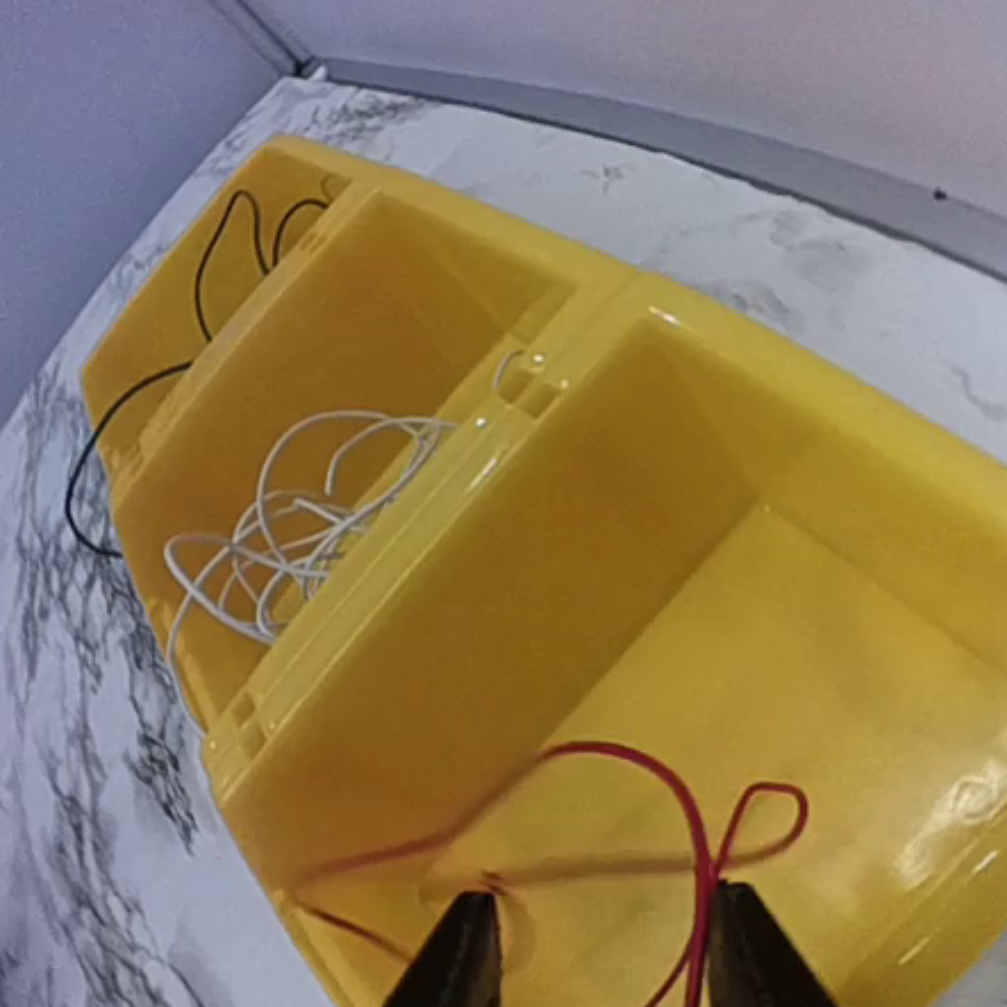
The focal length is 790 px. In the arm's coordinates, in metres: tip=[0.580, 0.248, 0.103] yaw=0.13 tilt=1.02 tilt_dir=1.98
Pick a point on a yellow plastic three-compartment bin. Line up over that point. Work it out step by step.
Yellow plastic three-compartment bin: at (676, 542)
Spot straight below the gripper: (760, 917)
Gap right in the image ≈ -0.009 m
Gap up in the image ≈ 0.089 m
Image right, in the arm's axes = (cos(yaw), sin(yaw)) = (cos(0.13), sin(0.13)) = (0.992, 0.130)
Image up, in the arm's axes = (-sin(yaw), cos(yaw)) = (-0.130, 0.992)
Move = gap right × image right + gap up × image up = -0.009 × (0.992, 0.130) + 0.089 × (-0.130, 0.992) = (-0.020, 0.087) m
Goal = tip + move = (0.580, 0.248) + (-0.020, 0.087) = (0.560, 0.335) m
Distance to move = √((-0.020)² + 0.087²) = 0.089 m
Lined up to begin with (within 0.02 m)? 0.089 ≥ 0.02, so no
